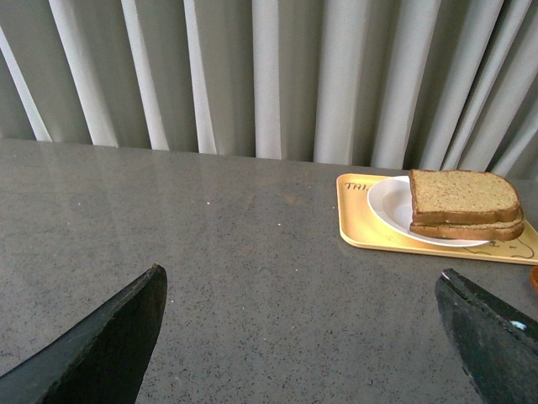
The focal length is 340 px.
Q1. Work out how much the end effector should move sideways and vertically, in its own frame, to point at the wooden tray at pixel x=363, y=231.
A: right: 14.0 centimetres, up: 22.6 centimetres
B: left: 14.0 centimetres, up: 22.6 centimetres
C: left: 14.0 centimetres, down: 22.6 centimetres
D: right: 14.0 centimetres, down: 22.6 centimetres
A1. D

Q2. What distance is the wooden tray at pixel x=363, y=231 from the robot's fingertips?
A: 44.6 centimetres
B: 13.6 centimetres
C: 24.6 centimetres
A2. A

